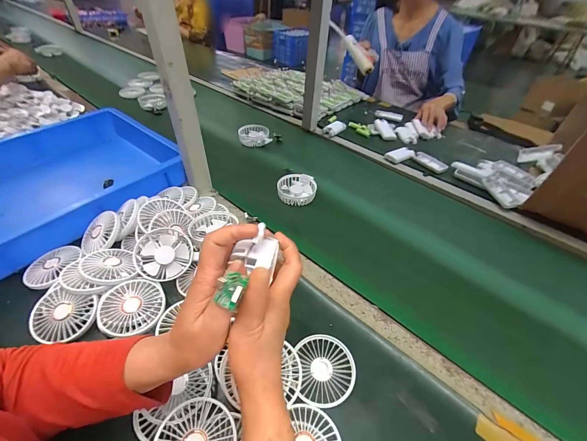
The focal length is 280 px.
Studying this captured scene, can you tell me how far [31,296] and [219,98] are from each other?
0.934m

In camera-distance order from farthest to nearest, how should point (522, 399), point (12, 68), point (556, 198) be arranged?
point (12, 68) > point (556, 198) > point (522, 399)

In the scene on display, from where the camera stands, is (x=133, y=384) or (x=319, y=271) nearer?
(x=133, y=384)

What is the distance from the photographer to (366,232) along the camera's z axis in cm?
61.1

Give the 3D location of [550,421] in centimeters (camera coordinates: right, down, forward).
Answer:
(34.2, 26.6, 37.0)

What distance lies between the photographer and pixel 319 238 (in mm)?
634

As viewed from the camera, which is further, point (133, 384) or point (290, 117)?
point (290, 117)

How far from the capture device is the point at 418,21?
101.7 cm

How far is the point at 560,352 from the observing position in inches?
15.90

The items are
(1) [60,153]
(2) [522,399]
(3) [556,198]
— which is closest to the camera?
(2) [522,399]

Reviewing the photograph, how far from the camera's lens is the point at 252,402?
0.231 metres

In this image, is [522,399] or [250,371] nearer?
[250,371]

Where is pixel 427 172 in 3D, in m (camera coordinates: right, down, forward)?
(0.360, -0.128, 0.749)

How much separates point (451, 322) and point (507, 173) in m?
0.502

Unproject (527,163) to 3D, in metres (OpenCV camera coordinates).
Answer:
(0.676, -0.165, 0.807)

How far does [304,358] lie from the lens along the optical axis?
0.397 metres

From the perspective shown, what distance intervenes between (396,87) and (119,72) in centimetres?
121.3

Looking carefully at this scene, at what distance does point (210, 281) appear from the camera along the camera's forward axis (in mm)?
250

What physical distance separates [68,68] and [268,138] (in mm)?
1100

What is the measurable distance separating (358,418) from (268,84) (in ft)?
3.499

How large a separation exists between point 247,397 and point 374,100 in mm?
1173

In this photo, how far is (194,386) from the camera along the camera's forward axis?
0.358m

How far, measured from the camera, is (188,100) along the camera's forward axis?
1.795 ft
